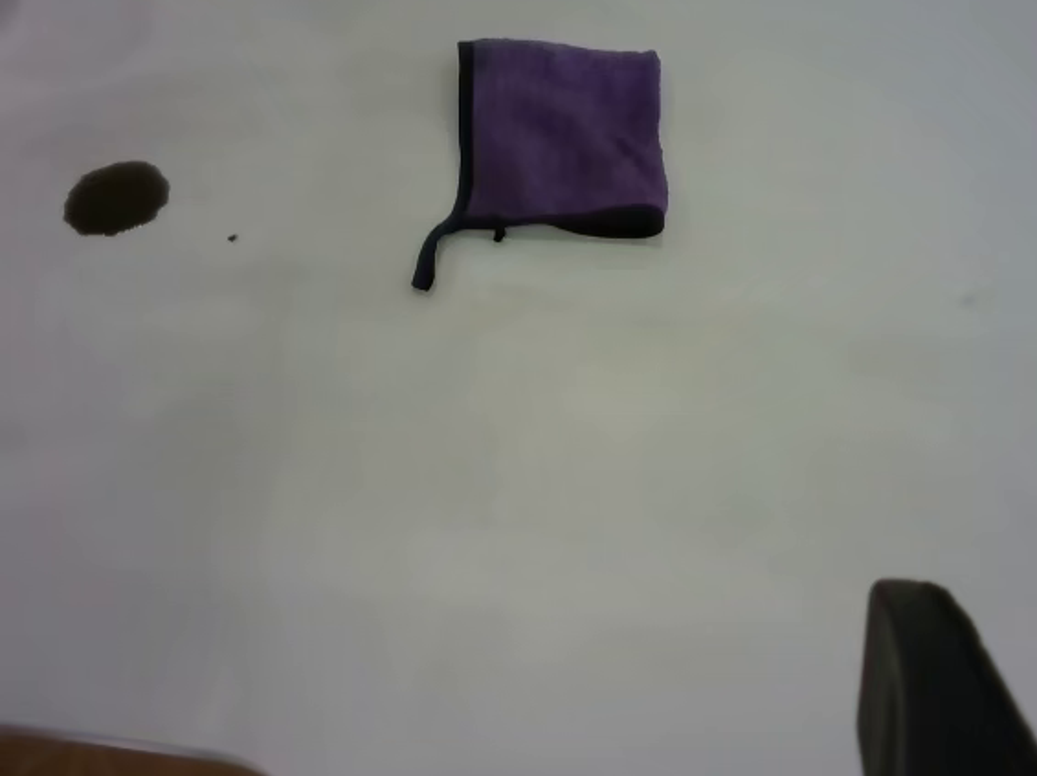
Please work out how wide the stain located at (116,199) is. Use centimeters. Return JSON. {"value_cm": 5.3}
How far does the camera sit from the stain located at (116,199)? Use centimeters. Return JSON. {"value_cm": 57.4}
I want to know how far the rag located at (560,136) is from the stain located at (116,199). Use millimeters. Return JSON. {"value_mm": 230}
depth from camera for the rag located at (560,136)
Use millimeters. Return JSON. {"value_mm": 594}
